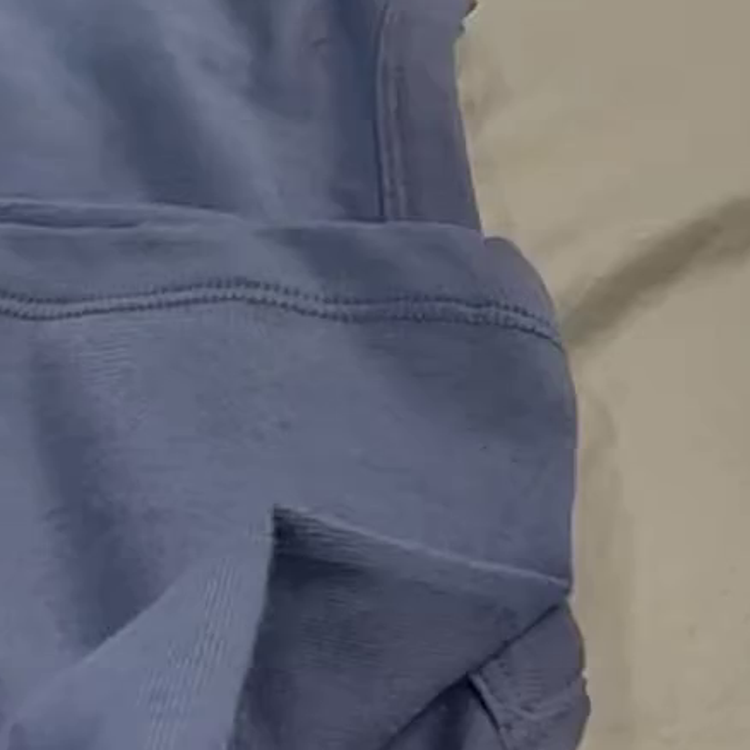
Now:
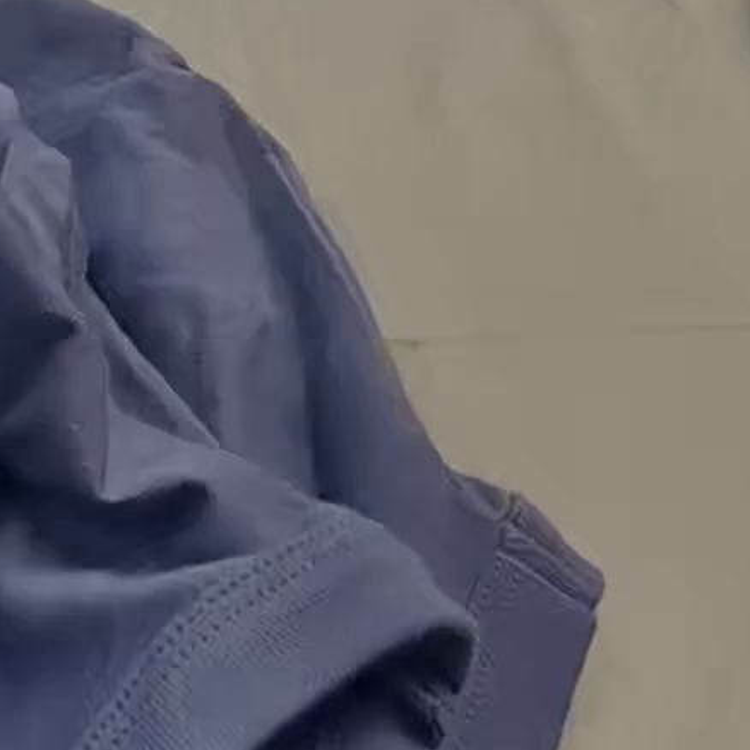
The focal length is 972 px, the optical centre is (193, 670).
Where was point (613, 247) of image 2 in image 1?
out of view
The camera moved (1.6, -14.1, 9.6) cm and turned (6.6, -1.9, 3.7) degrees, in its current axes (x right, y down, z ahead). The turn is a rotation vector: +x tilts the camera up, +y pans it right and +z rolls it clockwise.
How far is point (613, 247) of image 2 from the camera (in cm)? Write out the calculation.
Match in image 1: out of view, so can't triangulate
Depth by eye: about 18.4 cm
